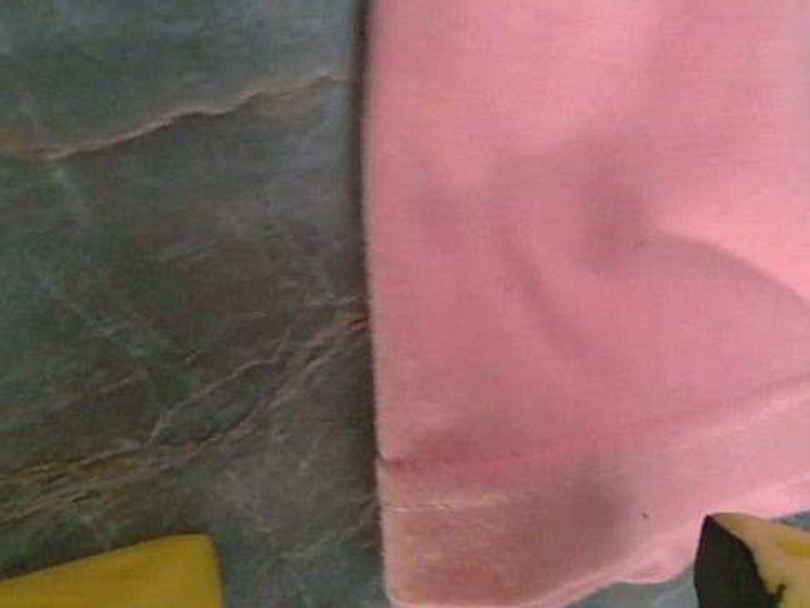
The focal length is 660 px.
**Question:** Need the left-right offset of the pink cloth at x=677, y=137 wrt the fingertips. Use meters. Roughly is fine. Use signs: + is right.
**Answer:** 0.03

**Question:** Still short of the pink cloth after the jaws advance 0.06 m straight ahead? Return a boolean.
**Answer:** false

